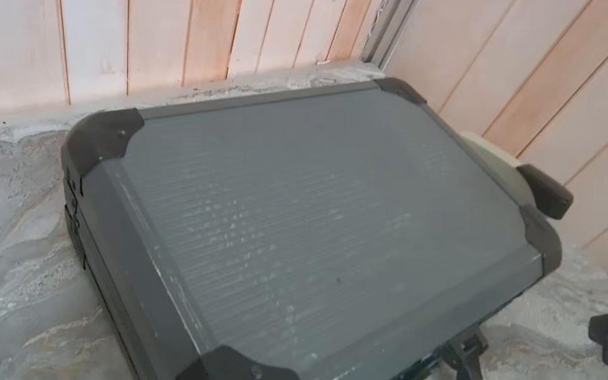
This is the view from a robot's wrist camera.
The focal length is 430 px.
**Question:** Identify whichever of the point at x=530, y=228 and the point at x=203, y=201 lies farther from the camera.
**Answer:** The point at x=530, y=228

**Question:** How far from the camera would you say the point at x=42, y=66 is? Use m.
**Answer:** 0.386 metres

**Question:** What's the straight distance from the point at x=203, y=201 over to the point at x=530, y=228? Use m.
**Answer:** 0.248 metres

